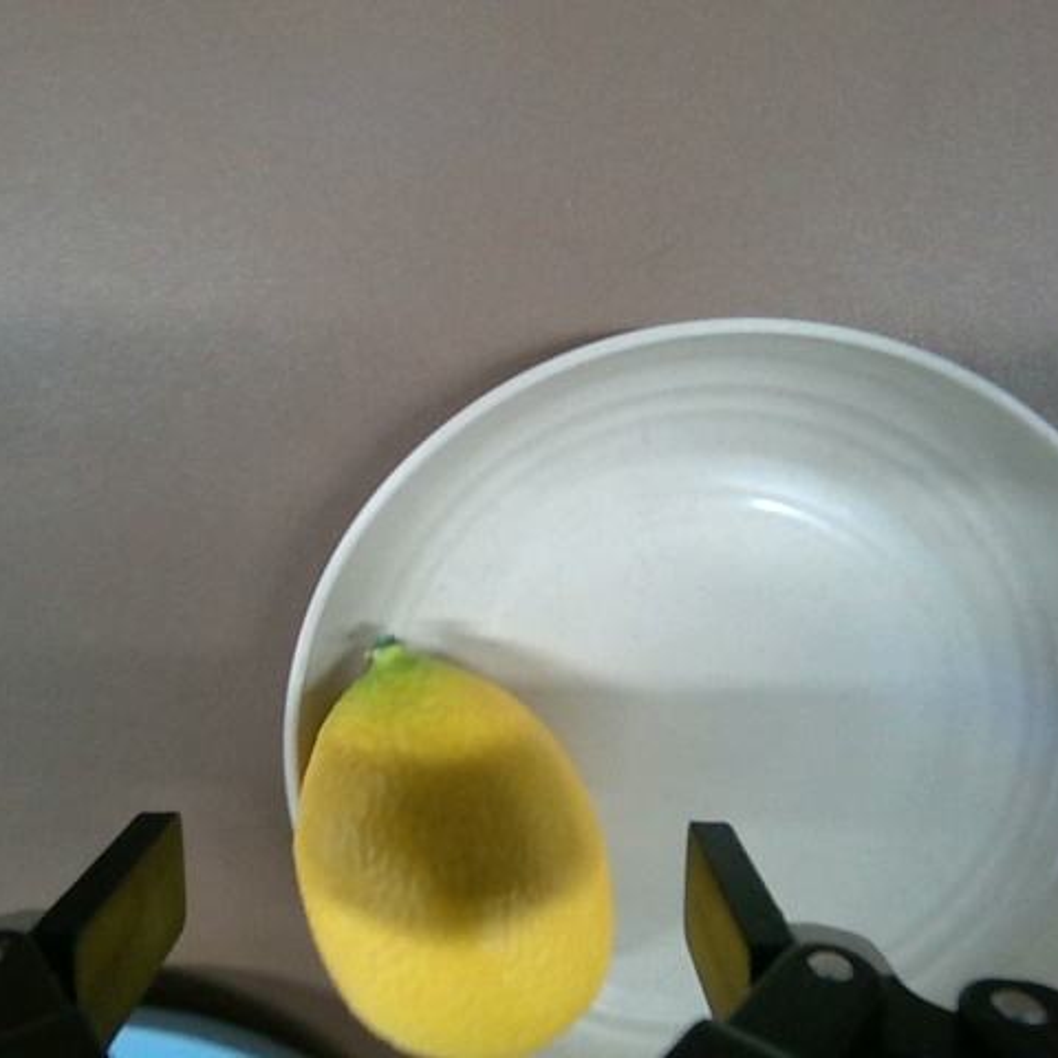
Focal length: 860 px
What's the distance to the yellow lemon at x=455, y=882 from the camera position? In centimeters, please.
I'd estimate 15.8 centimeters.
